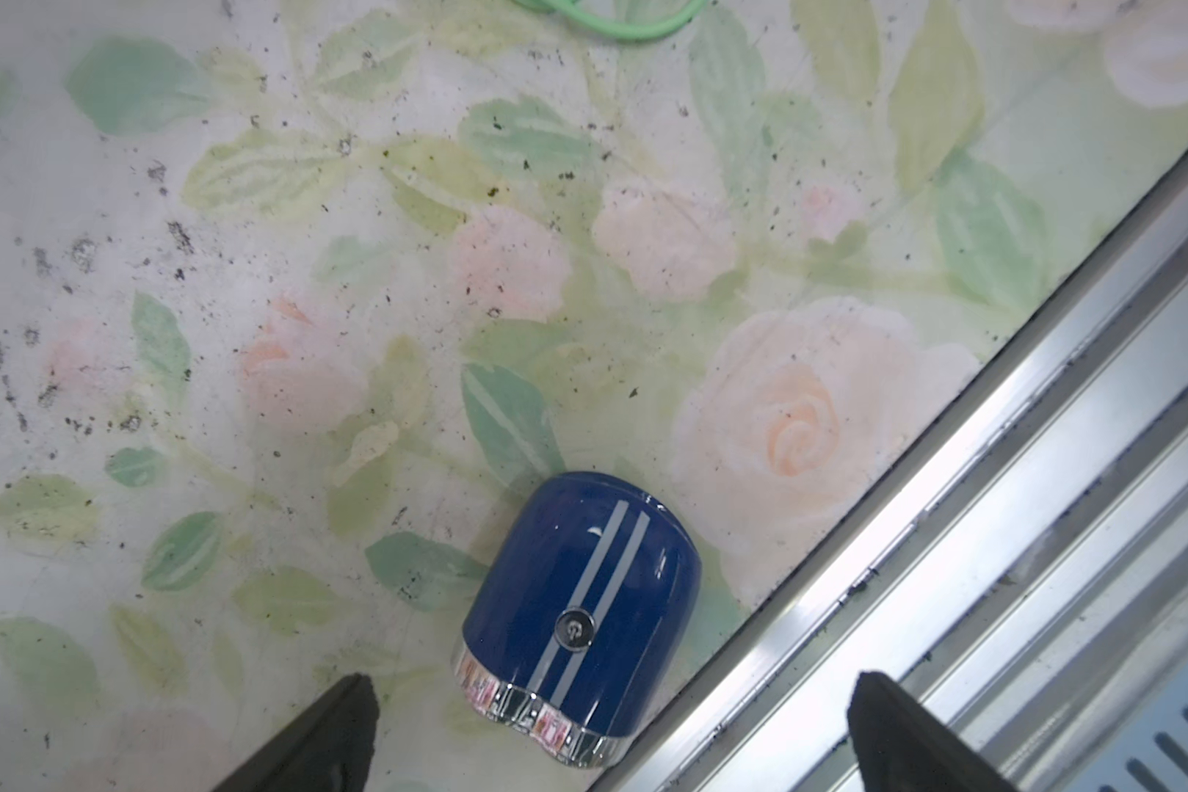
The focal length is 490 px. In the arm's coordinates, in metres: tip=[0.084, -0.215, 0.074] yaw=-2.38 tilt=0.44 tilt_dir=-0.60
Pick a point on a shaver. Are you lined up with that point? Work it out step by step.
Shaver: at (584, 610)
Where the gripper would land: (629, 643)
Error right in the image ≈ -0.011 m
Error up in the image ≈ 0.008 m
Image right, in the arm's axes = (cos(yaw), sin(yaw)) = (cos(-2.38), sin(-2.38)) = (-0.724, -0.690)
Image up, in the arm's axes = (-sin(yaw), cos(yaw)) = (0.690, -0.724)
Move = error right × image right + error up × image up = -0.011 × (-0.724, -0.690) + 0.008 × (0.690, -0.724) = (0.013, 0.002) m
New position = tip + move = (0.084, -0.215) + (0.013, 0.002) = (0.097, -0.213) m
Length of the move = √(0.013² + 0.002²) = 0.013 m
Lined up (within 0.02 m)? 0.013 < 0.02, so yes
